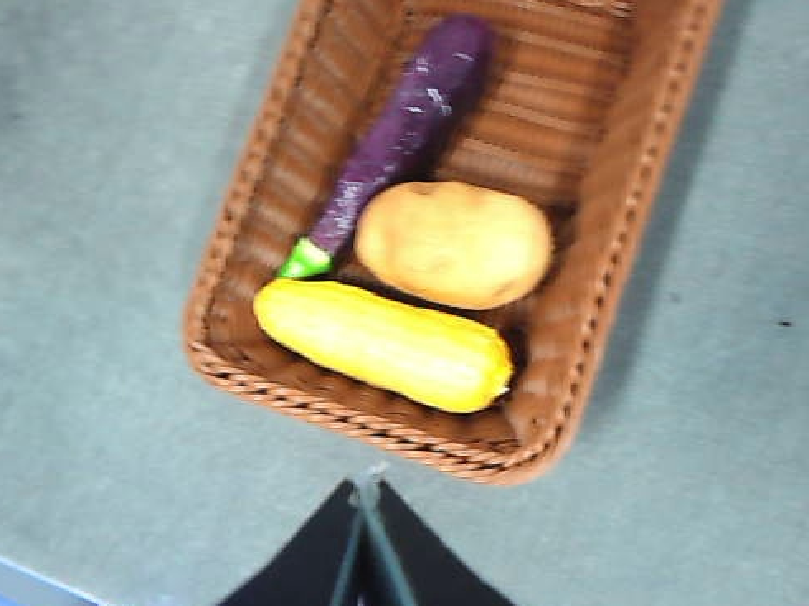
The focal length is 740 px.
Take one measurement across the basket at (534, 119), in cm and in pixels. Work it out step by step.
Real size ~ 19.2 cm
Opposite edges: (262, 105), (641, 233)
Apparent size = sqrt((641 - 262)**2 + (233 - 105)**2) = 400 px
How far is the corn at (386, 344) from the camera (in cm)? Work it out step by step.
Real size ~ 13.2 cm
Opposite edges: (253, 307), (509, 380)
Apparent size = sqrt((509 - 253)**2 + (380 - 307)**2) = 266 px
Distance = focal length * real size / apparent size = 740 * 13.2 / 266 = 36.7 cm
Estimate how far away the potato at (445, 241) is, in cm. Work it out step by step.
Real size ~ 9.3 cm
Opposite edges: (358, 220), (549, 267)
Apparent size = sqrt((549 - 358)**2 + (267 - 220)**2) = 197 px
Distance = focal length * real size / apparent size = 740 * 9.3 / 197 = 34.9 cm
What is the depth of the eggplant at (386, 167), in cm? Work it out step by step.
Real size ~ 15.2 cm
Opposite edges: (319, 274), (482, 19)
Apparent size = sqrt((482 - 319)**2 + (274 - 19)**2) = 303 px
Distance = focal length * real size / apparent size = 740 * 15.2 / 303 = 37.1 cm
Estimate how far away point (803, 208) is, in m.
0.38
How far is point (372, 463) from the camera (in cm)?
40.2
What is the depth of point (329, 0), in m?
0.38
